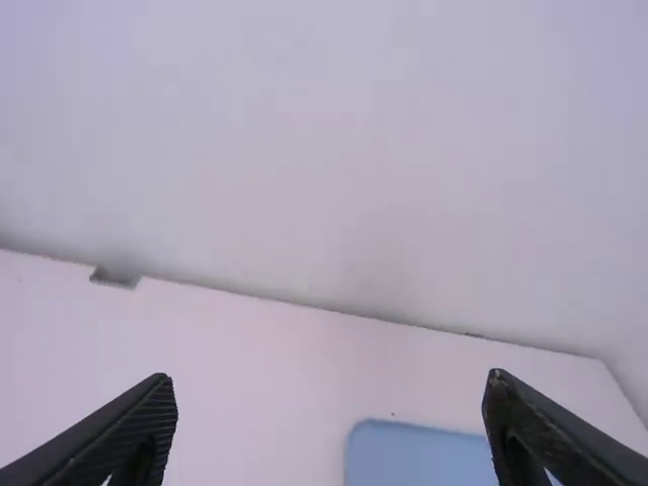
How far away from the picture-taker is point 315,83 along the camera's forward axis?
454mm

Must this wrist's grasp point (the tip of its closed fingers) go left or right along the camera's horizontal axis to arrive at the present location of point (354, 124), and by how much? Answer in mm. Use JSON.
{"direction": "right", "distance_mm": 35}

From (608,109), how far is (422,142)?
212 millimetres

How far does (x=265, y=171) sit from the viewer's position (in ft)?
1.70

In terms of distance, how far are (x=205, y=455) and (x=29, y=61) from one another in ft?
1.58

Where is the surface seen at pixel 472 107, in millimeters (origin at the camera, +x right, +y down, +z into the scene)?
(172, -163, 461)

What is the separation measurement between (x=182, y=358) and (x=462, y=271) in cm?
41.3

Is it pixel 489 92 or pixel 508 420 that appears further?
pixel 489 92

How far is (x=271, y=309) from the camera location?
60.5cm

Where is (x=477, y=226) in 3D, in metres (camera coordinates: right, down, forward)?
(0.212, -0.030, 0.552)

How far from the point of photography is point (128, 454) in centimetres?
7.5

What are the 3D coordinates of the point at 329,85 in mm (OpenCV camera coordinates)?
(5, -186, 455)

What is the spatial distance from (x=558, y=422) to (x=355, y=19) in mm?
443

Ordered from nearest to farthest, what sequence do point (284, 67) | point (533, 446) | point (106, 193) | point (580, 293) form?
point (533, 446) → point (284, 67) → point (106, 193) → point (580, 293)

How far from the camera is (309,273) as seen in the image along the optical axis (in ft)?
2.01

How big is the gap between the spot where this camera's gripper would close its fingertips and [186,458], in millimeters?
392

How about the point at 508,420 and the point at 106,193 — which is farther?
the point at 106,193

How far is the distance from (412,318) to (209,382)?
0.34 metres

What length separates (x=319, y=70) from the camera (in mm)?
446

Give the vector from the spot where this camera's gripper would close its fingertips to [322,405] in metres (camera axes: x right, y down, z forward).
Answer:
(-0.004, 0.162, 0.400)

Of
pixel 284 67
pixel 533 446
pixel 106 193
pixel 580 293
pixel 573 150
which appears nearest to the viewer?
pixel 533 446

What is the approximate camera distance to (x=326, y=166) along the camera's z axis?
510mm

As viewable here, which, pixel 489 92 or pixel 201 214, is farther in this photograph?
pixel 201 214

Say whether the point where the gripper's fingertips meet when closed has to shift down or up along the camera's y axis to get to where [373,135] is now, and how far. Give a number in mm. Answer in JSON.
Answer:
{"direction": "up", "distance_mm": 172}

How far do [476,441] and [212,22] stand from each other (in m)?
0.58

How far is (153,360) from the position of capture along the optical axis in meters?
0.49

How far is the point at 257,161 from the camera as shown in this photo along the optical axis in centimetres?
51.0
